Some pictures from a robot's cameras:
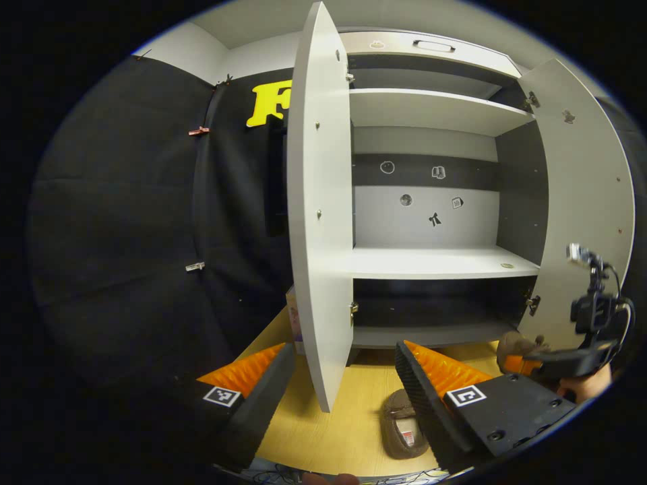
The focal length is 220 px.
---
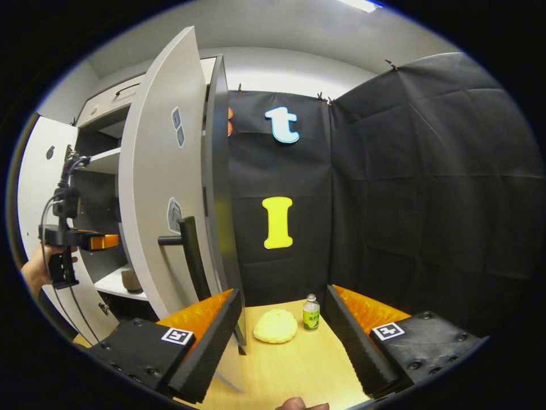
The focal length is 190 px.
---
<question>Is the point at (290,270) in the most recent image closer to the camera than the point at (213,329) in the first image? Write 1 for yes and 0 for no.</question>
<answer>0</answer>
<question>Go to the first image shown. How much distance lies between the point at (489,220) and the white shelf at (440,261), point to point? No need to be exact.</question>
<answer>around 33 cm</answer>
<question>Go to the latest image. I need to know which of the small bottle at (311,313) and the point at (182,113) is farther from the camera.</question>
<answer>the small bottle at (311,313)</answer>
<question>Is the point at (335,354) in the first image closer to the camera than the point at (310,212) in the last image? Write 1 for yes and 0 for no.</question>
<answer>1</answer>
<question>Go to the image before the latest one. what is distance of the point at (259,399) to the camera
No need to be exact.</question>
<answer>around 8 cm</answer>
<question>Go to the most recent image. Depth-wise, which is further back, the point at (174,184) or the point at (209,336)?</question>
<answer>the point at (174,184)</answer>
